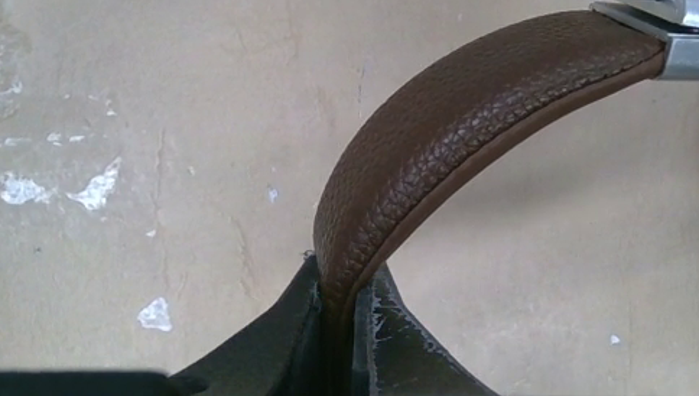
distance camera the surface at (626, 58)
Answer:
~10.1 cm
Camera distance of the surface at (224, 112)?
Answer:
~32.3 cm
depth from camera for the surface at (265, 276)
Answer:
~33.0 cm
